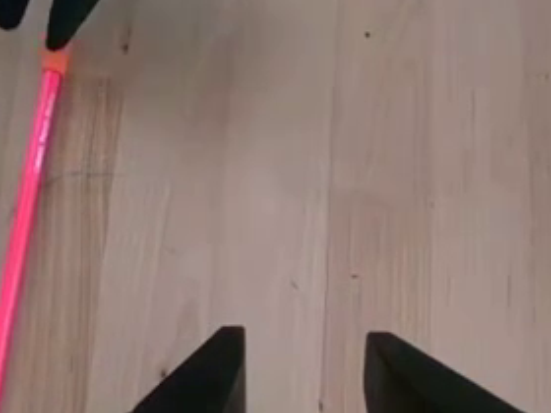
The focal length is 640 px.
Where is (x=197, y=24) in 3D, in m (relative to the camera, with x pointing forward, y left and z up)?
(0.300, 0.036, 0.084)

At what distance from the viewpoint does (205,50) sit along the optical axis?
0.974 ft

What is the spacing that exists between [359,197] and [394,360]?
0.658 ft

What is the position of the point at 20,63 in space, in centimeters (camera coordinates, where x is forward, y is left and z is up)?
(28.2, 11.4, 6.3)

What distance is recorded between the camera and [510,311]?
0.937 feet

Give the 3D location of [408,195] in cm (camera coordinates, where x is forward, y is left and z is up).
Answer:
(29.3, -5.9, 0.5)

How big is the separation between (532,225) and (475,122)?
0.177 feet

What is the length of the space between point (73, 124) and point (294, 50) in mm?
106

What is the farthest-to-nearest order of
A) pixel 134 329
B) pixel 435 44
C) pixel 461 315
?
pixel 435 44, pixel 461 315, pixel 134 329

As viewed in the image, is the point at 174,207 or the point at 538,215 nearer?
the point at 174,207

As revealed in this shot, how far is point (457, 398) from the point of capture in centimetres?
7.9

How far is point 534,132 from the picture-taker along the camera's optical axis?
31.1 centimetres

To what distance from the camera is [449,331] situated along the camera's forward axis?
279 millimetres

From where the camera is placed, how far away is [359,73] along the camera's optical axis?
30.5cm

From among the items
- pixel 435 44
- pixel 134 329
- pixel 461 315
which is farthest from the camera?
pixel 435 44

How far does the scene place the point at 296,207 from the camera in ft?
0.929

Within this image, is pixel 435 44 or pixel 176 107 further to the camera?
pixel 435 44

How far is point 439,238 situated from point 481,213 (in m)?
0.024

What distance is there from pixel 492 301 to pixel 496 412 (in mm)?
222

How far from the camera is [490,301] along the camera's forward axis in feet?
0.937

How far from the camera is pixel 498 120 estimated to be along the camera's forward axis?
0.310 m

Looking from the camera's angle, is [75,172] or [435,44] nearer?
[75,172]

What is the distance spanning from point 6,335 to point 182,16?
16.2 centimetres
